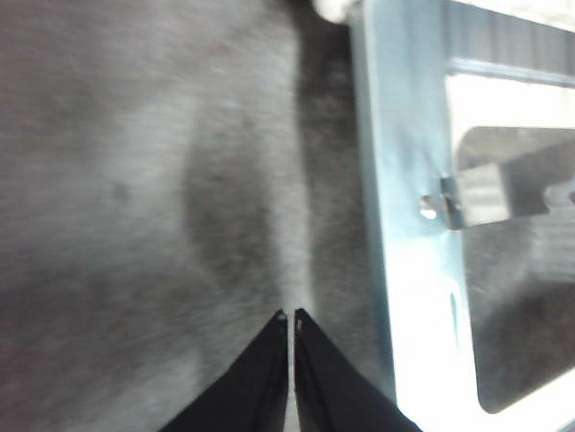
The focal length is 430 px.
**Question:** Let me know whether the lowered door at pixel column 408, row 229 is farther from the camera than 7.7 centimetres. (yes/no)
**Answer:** Yes

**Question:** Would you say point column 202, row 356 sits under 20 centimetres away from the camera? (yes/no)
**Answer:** Yes

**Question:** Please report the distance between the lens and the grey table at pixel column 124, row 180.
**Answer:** 11.7 centimetres

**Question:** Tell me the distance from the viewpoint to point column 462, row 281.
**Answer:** 12.7 centimetres

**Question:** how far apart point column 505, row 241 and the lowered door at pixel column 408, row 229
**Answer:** 10.8 centimetres

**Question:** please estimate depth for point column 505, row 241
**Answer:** 20.1 centimetres

